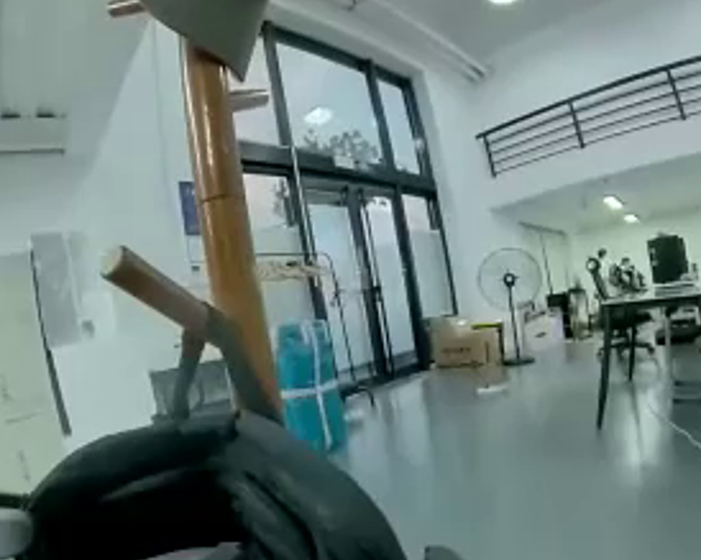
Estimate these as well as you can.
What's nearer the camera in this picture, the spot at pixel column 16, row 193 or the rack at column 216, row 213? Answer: The rack at column 216, row 213.
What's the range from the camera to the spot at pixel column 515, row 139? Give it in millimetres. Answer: About 5867 mm.
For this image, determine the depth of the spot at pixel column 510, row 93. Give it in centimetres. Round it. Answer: About 583 cm.
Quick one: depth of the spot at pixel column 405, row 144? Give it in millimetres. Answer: About 5597 mm.
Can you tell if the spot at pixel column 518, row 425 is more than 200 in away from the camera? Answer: No.
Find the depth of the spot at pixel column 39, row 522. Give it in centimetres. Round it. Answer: About 14 cm.
